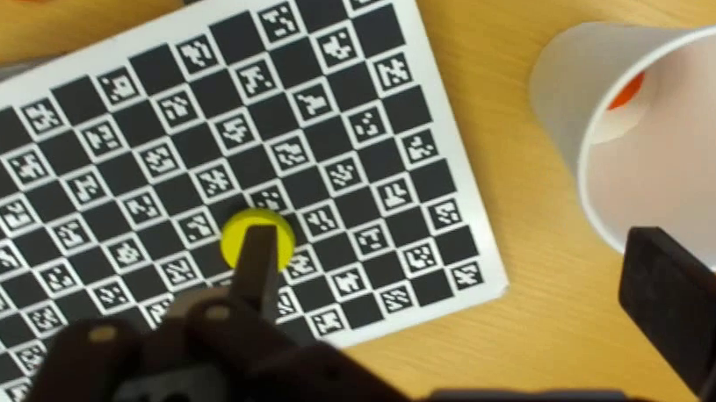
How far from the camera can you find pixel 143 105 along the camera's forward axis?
11.55 inches

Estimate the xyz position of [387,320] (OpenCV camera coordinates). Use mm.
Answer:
(16, 65, 358)

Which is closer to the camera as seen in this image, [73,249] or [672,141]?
[672,141]

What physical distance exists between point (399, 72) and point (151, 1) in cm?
12.0

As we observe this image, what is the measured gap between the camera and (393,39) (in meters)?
0.287

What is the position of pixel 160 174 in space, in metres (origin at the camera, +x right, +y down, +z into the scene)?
(-0.097, -0.013, 0.310)

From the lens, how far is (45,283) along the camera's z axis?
335 millimetres

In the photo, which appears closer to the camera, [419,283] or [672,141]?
[672,141]

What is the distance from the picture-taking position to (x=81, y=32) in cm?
29.7

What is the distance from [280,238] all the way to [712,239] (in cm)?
18.5

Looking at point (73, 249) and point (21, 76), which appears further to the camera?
point (73, 249)

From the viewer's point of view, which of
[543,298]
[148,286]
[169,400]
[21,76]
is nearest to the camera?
[169,400]

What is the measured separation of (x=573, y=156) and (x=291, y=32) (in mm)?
134

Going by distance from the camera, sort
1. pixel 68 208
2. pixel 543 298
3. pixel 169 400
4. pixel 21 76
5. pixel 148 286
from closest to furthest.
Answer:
pixel 169 400 < pixel 21 76 < pixel 68 208 < pixel 148 286 < pixel 543 298

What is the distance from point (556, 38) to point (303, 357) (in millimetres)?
252

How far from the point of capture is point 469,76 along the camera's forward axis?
0.313 metres

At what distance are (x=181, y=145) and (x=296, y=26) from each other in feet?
0.262

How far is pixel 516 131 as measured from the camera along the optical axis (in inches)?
12.82

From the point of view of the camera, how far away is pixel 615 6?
0.992 ft

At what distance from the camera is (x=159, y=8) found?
0.294m

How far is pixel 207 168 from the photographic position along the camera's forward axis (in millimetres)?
310

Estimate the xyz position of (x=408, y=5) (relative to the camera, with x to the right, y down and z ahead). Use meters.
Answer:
(0.022, -0.086, 0.281)

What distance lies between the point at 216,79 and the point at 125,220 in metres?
0.090
